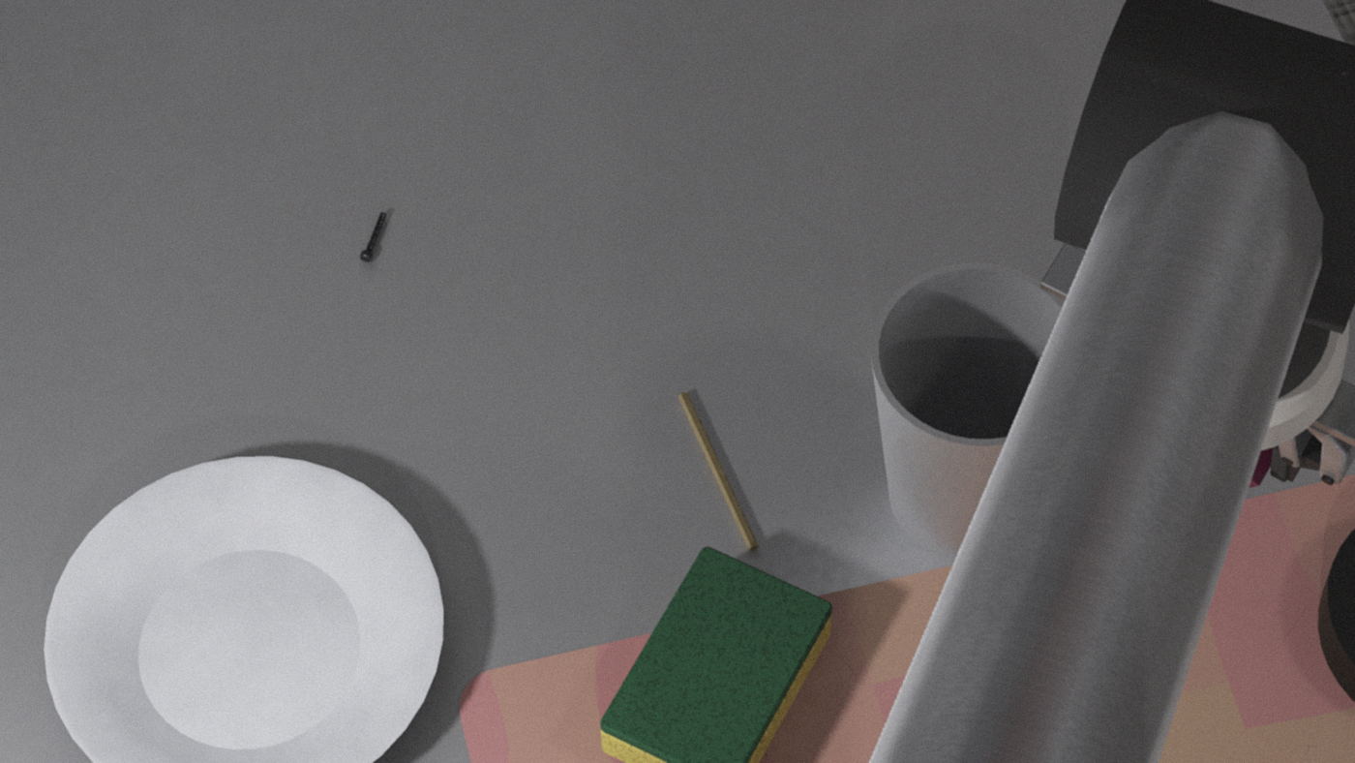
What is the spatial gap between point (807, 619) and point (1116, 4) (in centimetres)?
36.5

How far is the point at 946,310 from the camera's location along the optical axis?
4.201ft

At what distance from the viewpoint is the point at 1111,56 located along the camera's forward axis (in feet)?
2.889

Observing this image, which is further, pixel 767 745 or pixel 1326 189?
pixel 767 745

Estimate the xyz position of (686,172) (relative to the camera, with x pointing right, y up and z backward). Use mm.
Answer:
(4, 93, -1426)

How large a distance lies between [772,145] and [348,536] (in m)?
0.273

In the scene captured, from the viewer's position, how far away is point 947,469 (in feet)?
4.085

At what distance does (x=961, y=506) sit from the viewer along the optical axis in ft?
4.184

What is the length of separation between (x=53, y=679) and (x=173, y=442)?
0.420 ft

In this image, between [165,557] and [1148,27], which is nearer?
[1148,27]

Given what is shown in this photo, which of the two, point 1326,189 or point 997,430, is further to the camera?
point 997,430

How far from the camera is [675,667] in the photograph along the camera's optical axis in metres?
1.269

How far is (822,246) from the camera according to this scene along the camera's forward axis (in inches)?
55.32

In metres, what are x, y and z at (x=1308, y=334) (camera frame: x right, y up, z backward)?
(0.194, 0.014, -0.978)

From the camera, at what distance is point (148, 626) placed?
4.287 ft

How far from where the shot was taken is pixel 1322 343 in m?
1.006

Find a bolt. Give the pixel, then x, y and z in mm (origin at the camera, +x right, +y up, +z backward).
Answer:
(368, 253), at (-136, 56, -1399)

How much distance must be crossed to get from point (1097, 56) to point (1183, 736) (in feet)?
1.120
